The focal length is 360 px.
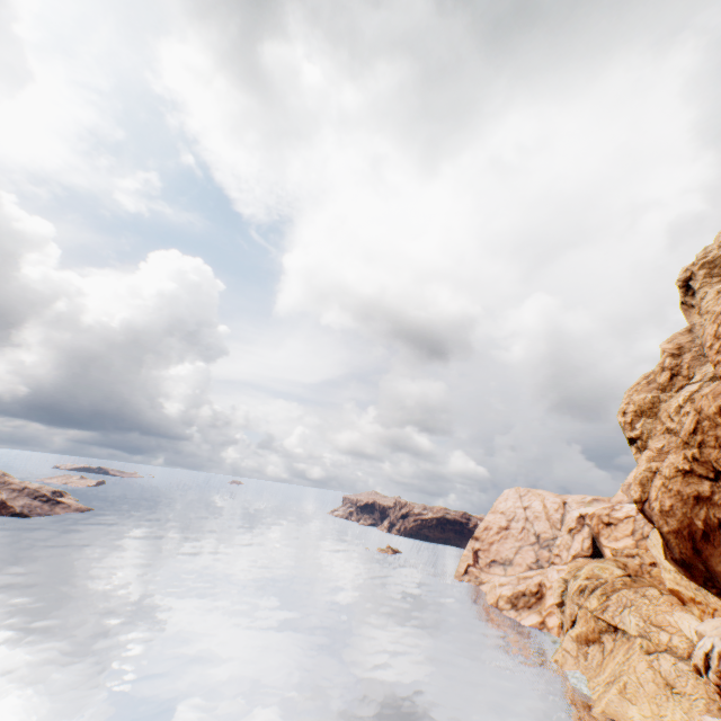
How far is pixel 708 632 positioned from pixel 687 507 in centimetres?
5088

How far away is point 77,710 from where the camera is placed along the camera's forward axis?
110ft

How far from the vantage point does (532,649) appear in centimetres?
6200

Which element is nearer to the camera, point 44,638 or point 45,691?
point 45,691

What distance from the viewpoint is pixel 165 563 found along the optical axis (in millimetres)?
79125

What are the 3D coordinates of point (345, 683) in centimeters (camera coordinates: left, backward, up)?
(186, -4406, -3945)

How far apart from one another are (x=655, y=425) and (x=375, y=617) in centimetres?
6685

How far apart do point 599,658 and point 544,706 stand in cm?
1597

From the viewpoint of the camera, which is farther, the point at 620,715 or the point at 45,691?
the point at 620,715

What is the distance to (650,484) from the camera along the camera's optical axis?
15.0m

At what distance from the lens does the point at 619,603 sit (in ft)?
189

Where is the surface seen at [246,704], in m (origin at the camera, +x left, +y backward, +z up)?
(11.94, -37.66, -35.95)

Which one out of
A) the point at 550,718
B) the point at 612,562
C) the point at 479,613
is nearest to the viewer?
the point at 550,718

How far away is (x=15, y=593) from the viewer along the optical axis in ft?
181

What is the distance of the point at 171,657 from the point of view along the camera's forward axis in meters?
44.2

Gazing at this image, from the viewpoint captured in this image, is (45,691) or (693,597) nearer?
(45,691)

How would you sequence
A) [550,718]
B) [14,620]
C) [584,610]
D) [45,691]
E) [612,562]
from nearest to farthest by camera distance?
[45,691], [550,718], [14,620], [584,610], [612,562]

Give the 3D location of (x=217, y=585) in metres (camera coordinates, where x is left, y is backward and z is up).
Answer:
(27.99, -70.81, -44.15)

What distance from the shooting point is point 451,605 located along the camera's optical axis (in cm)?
7875

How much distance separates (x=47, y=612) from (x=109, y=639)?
12815mm

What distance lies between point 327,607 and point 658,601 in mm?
53981

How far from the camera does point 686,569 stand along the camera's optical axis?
13.1 m

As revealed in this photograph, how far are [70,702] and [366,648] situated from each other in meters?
36.1
